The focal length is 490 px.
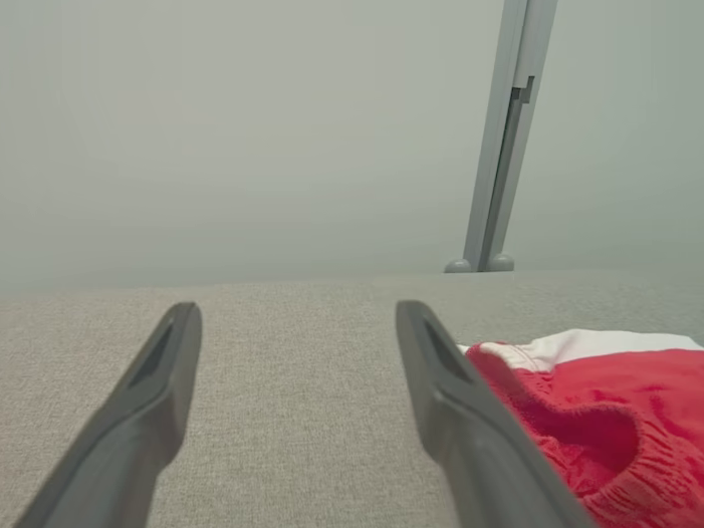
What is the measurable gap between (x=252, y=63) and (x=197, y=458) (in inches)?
19.99

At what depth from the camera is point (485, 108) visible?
0.686 metres

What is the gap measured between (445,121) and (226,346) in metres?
0.477

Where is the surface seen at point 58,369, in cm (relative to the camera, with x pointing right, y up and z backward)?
(-19.5, -7.0, -30.8)

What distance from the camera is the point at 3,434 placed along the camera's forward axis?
25.5 centimetres

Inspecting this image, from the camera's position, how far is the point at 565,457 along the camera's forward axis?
0.210 metres

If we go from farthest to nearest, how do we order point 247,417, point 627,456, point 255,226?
point 255,226 > point 247,417 > point 627,456

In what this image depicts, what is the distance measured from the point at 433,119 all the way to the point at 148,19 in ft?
1.239

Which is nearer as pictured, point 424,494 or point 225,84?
point 424,494

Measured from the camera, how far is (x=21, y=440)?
0.251 m

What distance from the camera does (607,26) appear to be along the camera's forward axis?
2.181ft

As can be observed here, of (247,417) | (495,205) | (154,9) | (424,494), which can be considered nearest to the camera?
(424,494)

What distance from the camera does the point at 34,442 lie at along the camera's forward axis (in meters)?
0.250

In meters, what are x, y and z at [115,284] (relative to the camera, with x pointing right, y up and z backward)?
(-0.352, -0.031, -0.708)

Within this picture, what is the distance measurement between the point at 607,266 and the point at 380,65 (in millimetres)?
500

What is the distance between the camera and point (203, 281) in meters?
0.729

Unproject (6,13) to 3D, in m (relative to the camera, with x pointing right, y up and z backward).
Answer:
(-0.400, 0.293, -0.538)

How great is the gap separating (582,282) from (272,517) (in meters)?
0.350

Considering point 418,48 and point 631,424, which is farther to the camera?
point 418,48

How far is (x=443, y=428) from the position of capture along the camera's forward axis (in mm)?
80

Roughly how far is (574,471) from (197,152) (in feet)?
1.908

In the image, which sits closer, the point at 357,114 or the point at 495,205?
the point at 357,114

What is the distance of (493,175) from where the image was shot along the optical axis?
0.737 meters
